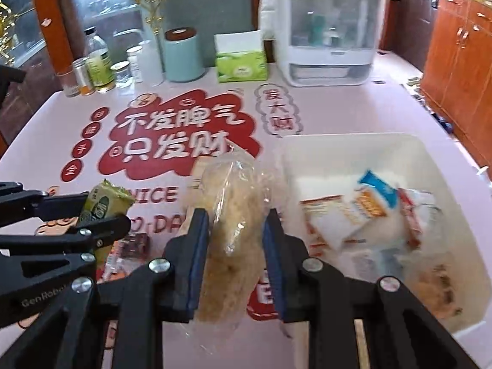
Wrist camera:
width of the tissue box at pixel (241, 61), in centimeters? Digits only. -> 12.8
